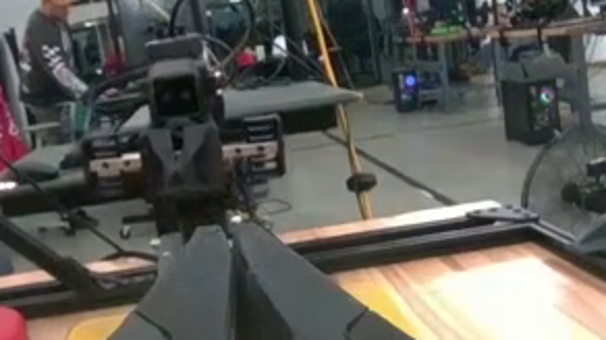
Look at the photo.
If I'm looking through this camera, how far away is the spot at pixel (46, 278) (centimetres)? About 81.0 centimetres.
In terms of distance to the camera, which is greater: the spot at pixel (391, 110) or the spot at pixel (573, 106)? The spot at pixel (391, 110).
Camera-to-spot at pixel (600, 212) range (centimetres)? About 289.9 centimetres.
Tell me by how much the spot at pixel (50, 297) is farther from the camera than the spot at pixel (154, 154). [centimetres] About 18.7 centimetres.
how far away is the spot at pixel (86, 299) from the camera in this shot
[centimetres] About 74.8 centimetres.
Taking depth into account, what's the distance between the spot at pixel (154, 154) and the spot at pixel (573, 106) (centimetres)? About 531.1 centimetres.
